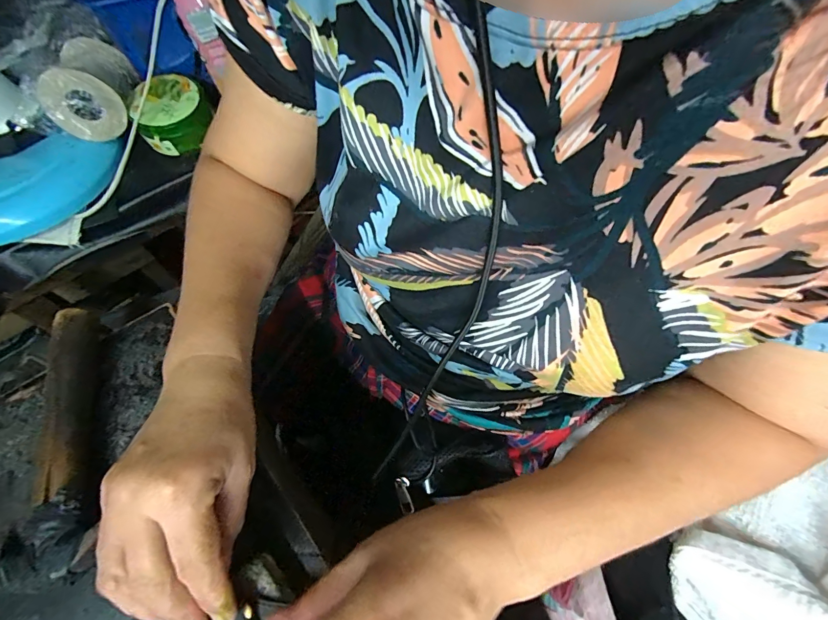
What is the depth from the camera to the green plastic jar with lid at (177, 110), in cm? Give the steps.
Edges: (129, 113), (214, 113)
True size across the line of sight ≈ 12.1 cm
Apparent size = 214 - 129 = 85 px
Focal length ≈ 380 px
Depth = focal length · true size / apparent size = 380 · 12.1 / 85 = 54.1 cm
